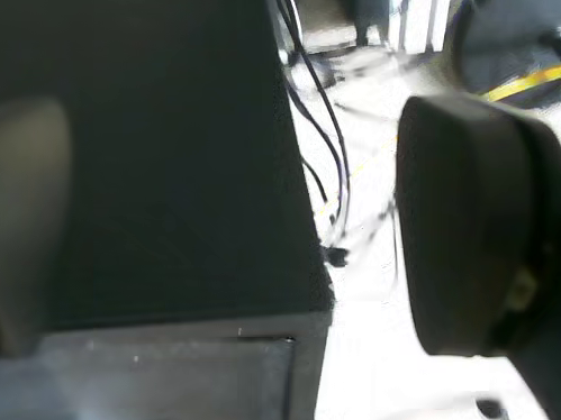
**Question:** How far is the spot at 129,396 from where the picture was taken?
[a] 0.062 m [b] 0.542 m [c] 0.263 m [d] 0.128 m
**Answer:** [c]

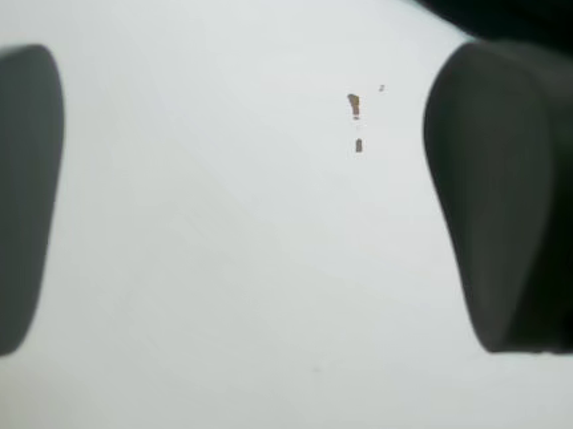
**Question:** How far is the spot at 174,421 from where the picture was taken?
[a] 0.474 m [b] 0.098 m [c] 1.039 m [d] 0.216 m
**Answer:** [d]

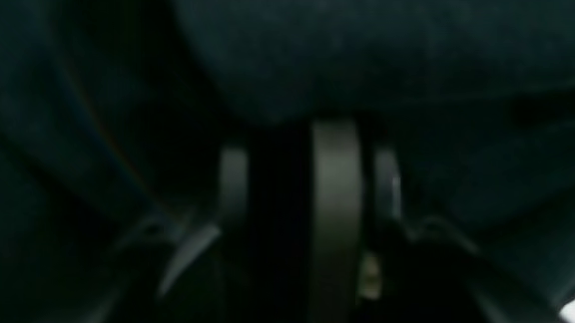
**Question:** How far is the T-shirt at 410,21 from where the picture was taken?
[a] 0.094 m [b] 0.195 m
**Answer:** [a]

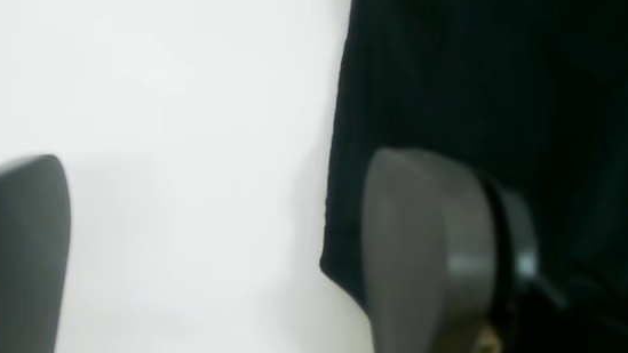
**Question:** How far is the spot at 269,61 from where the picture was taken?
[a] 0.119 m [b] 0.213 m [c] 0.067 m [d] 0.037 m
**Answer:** [b]

